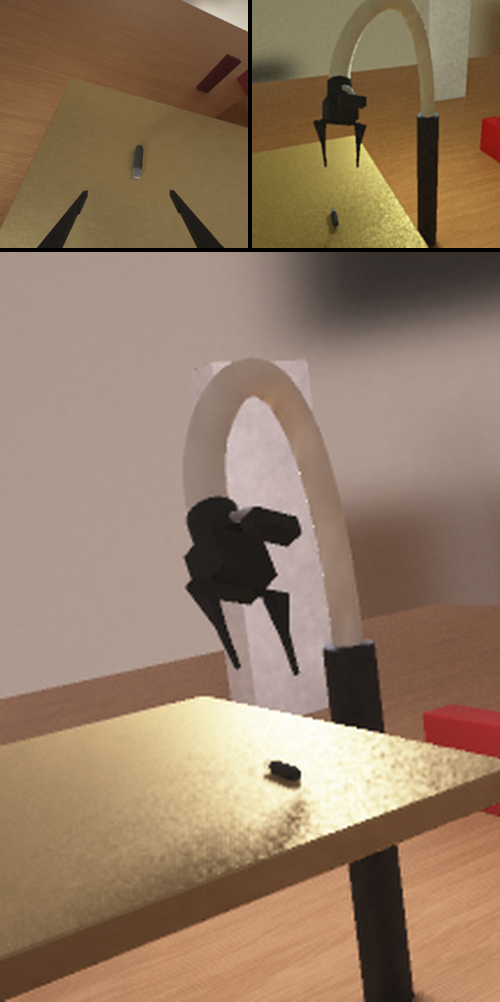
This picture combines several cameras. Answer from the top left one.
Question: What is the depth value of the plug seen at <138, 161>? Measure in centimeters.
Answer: about 23 cm

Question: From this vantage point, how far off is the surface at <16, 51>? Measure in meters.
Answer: about 1.12 m

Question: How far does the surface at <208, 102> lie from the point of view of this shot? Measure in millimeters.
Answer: about 1492 mm

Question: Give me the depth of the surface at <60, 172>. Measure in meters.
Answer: about 0.21 m

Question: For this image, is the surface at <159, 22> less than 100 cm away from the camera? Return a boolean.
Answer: false

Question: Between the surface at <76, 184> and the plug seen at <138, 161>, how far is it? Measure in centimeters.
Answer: about 10 cm

